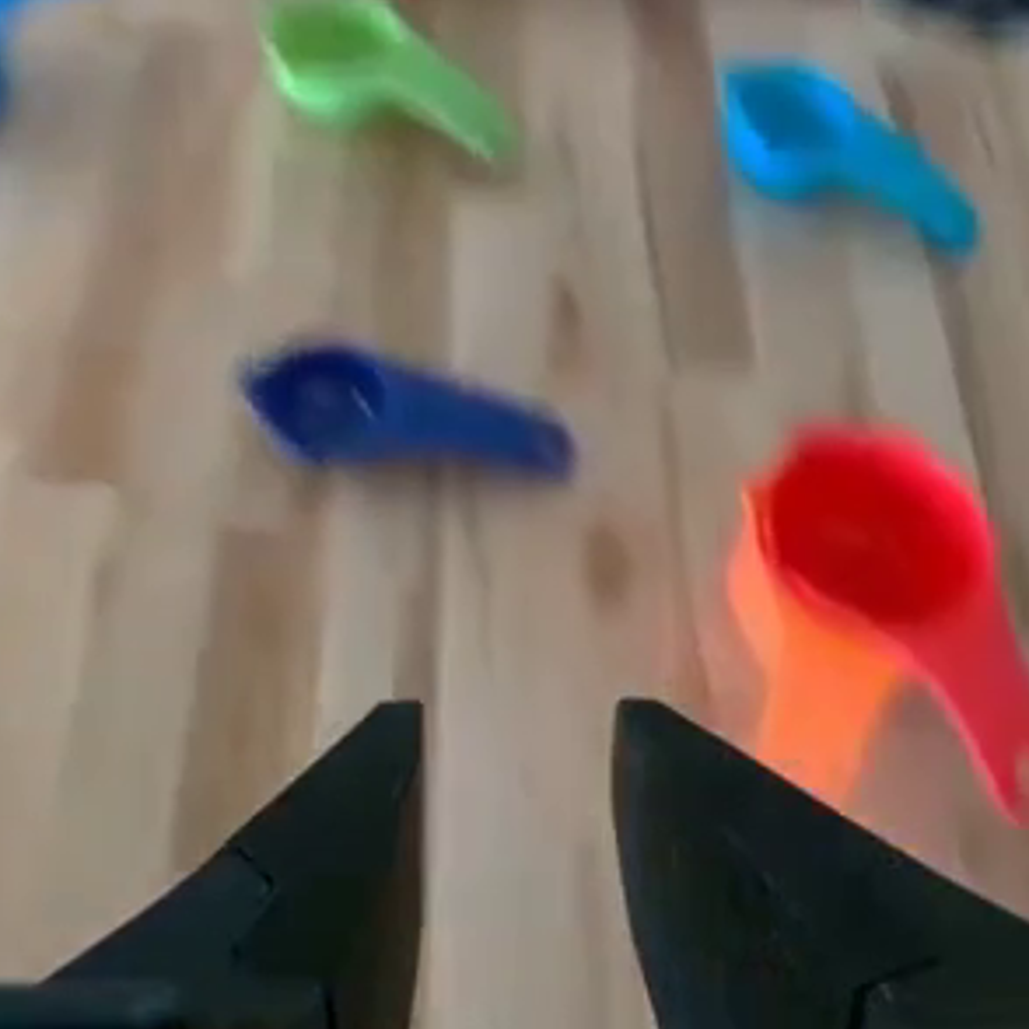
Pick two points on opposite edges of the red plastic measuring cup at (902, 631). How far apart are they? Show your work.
True size ~ 8.4 cm
Edge pixels: (766, 675), (1003, 600)
Size in pixels = sqrt((1003 - 766)**2 + (675 - 600)**2) = 249 px
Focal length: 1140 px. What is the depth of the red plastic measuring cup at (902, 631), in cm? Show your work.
Distance = focal length * true size / size in pixels = 1140 * 8.4 / 249 = 38.5 cm
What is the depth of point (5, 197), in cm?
53.1
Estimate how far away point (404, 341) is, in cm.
49.6
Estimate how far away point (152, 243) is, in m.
0.519
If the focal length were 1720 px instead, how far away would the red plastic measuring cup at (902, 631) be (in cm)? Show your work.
Distance = focal length * true size / size in pixels = 1720 * 8.4 / 249 = 58.0 cm
